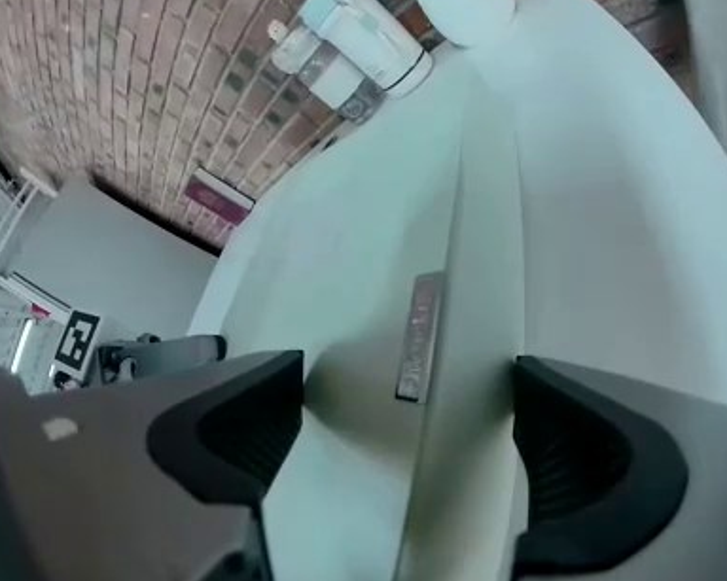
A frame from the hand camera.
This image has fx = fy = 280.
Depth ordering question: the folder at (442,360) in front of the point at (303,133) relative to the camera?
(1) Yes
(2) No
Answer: 1
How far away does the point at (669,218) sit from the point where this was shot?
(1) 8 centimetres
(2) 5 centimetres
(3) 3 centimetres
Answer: 1
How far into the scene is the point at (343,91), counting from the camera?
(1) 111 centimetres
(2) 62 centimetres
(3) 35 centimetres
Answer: 3
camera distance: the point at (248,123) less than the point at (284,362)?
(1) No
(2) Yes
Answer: 1
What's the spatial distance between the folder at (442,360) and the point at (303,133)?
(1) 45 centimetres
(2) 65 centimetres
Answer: 2
